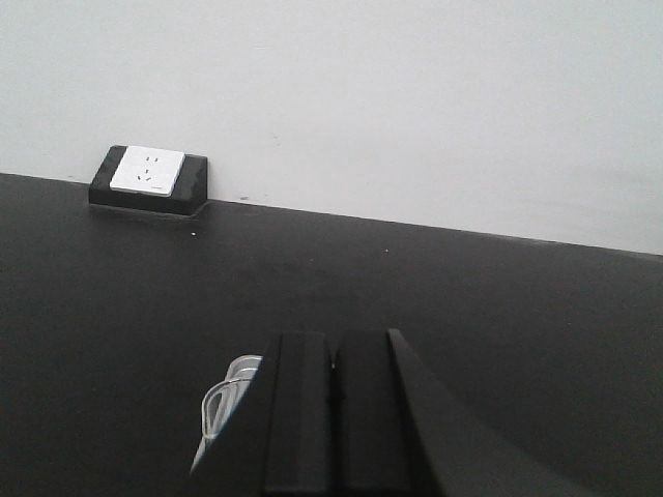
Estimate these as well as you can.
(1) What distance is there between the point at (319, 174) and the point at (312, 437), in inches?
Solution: roughly 28.9 in
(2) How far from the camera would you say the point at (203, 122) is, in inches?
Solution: roughly 30.9 in
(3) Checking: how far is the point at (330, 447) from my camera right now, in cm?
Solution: roughly 7.9 cm
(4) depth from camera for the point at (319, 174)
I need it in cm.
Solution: roughly 80.4 cm
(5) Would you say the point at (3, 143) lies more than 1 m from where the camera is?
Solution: no
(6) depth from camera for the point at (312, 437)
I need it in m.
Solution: roughly 0.079 m
